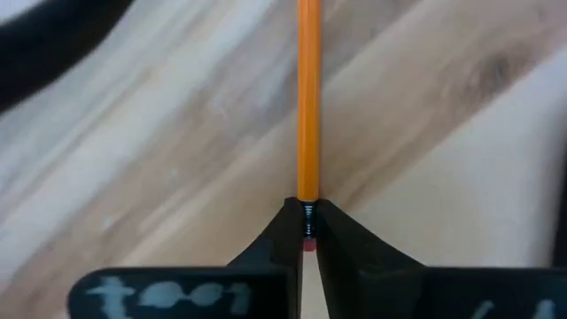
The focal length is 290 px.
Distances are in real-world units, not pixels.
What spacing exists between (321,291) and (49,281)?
11.8cm

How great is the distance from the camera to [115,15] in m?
0.111

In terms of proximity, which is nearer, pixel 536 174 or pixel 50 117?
pixel 536 174

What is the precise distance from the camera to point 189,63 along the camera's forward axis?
10.8 cm

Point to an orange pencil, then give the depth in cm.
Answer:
(306,97), 9.8 cm

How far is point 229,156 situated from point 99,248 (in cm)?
6.9

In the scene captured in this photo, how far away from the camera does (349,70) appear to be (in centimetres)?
10.0

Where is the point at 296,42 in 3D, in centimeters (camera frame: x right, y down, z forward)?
(0.4, -4.3, 10.2)

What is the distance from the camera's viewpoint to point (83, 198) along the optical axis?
0.388 ft

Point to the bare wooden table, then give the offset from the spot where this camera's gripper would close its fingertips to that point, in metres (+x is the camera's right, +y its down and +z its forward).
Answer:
(159, 159), offset (-0.060, -0.020, 0.003)

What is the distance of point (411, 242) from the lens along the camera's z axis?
0.100 meters

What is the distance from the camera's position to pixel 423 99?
0.317 ft

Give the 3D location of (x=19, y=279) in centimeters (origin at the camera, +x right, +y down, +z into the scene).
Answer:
(-11.8, 5.2, 12.6)

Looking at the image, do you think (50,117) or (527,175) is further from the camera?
(50,117)

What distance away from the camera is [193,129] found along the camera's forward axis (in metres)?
0.109

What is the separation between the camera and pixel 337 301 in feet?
0.241

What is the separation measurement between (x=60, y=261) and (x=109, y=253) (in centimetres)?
2.4

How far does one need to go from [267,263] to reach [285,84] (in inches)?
2.57
